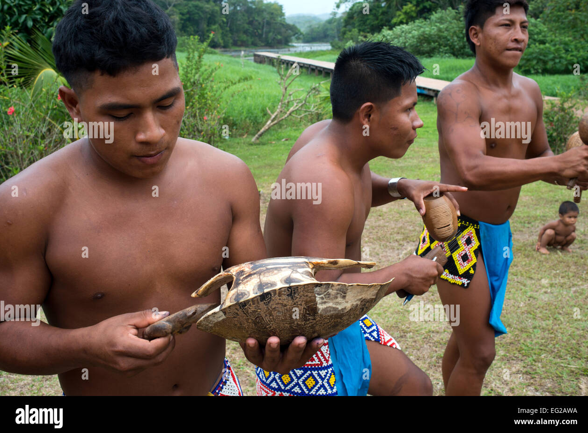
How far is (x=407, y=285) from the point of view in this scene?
2.05 meters

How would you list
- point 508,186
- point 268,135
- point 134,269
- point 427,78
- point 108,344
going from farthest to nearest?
1. point 427,78
2. point 268,135
3. point 508,186
4. point 134,269
5. point 108,344

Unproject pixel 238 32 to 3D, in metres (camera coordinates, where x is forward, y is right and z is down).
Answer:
(59.25, -6.49, -21.52)

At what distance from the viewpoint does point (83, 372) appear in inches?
66.9

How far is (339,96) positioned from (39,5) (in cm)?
549

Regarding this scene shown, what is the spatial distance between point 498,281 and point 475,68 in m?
1.31

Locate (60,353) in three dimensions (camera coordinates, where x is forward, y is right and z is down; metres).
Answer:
(1.45, -0.66, 0.39)

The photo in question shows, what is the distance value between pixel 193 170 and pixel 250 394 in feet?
6.71

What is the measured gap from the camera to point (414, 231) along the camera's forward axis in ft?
20.4

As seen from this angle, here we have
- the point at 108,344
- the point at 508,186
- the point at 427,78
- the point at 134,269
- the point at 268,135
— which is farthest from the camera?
the point at 427,78

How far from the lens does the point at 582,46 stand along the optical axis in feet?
65.0

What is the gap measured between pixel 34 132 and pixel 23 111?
0.29 metres

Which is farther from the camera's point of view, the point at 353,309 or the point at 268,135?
the point at 268,135

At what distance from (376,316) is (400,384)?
6.95 ft

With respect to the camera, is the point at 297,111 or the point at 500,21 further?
the point at 297,111

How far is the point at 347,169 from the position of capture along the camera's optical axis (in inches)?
88.3

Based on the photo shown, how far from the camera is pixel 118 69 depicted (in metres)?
1.43

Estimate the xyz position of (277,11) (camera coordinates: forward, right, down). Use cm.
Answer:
(7128, -234, -2894)

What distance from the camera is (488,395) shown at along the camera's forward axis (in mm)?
3222

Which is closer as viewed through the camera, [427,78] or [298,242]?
[298,242]

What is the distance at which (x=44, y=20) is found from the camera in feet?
21.0

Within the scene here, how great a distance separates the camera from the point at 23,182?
1.49 m

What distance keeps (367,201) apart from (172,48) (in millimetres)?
1246
